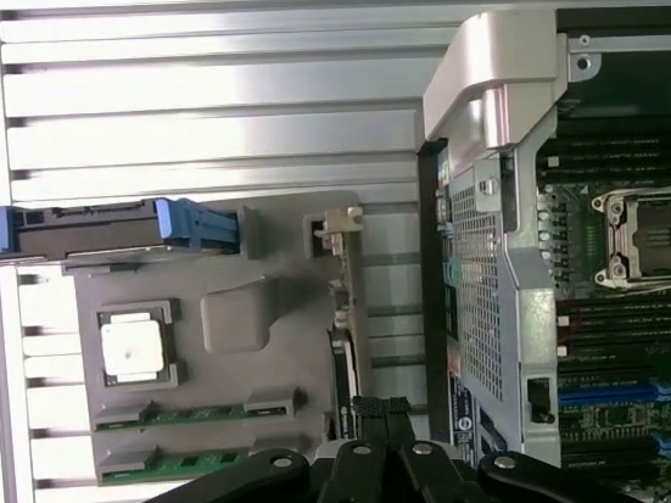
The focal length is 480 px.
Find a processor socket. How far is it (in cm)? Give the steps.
Position in the image: (661, 229)
Edge pixels: (657, 187), (660, 287)
Size in pixels = √((660 - 657)² + (287 - 187)²) = 100 px
Actual size ≈ 7.5 cm
Depth = focal length · actual size / size in pixels = 480 · 7.5 / 100 = 36.0 cm
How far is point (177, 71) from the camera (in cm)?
36.2
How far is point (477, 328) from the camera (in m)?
0.272
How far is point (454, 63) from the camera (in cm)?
22.3
